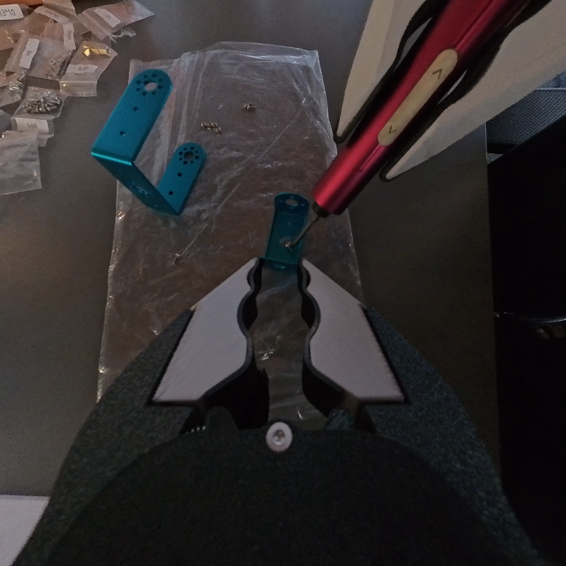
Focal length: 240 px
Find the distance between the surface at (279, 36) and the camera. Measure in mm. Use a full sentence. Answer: The distance between the lens and the surface at (279, 36) is 222 mm.
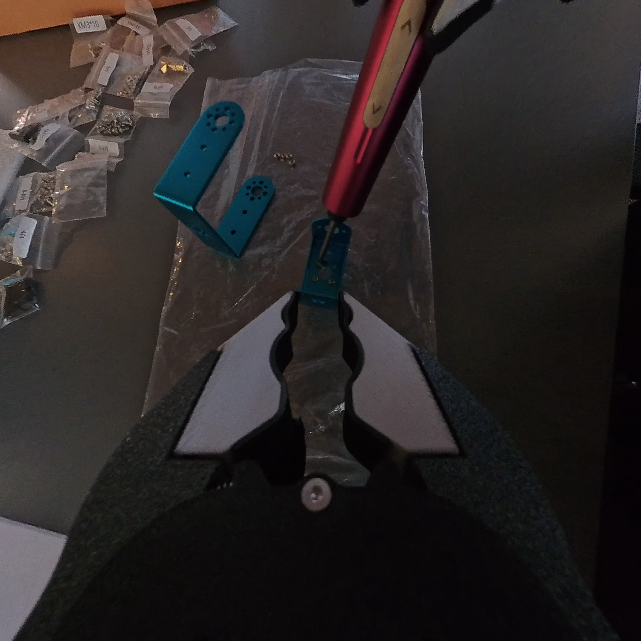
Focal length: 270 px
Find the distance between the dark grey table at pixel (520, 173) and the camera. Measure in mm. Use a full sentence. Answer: The distance between the lens and the dark grey table at pixel (520, 173) is 174 mm.
